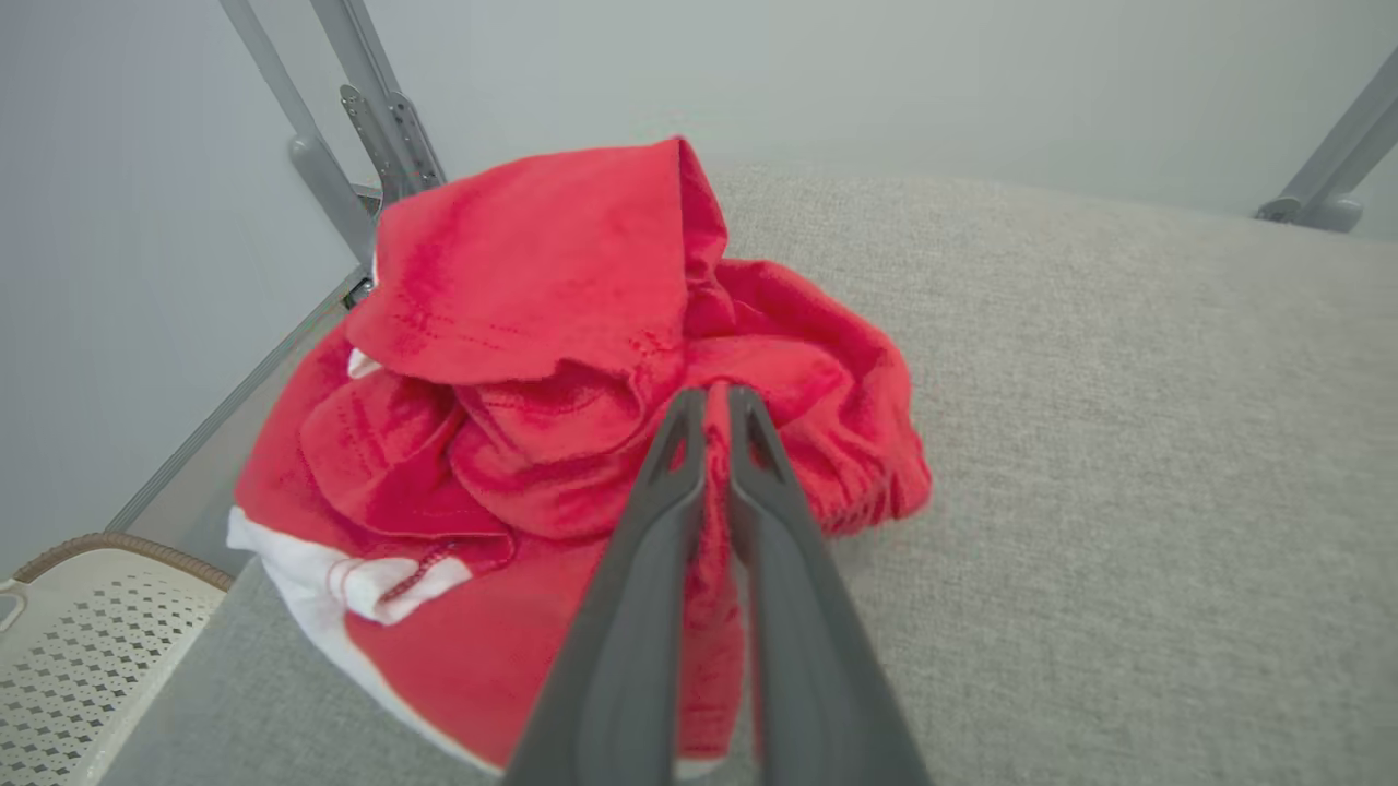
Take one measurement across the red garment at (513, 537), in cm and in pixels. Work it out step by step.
Real span ≈ 15.8 cm
Edges: (382, 705), (732, 259)
Span in the image = √((732 - 382)² + (705 - 259)²) = 567 px
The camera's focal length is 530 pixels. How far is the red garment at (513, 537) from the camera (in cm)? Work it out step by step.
Depth = focal length × real span / span in the image = 530 × 15.8 / 567 = 14.8 cm
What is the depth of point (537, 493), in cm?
13.4
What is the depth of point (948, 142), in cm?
52.0
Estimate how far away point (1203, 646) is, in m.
0.124
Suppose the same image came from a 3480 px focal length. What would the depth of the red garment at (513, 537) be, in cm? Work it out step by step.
Depth = focal length × real span / span in the image = 3480 × 15.8 / 567 = 97.0 cm
